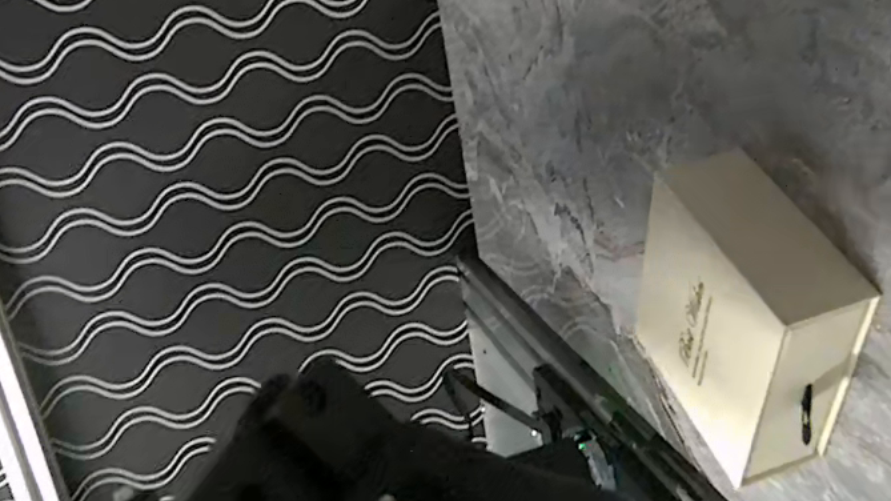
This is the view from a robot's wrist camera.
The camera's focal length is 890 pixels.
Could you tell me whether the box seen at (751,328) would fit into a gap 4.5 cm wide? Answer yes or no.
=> No.
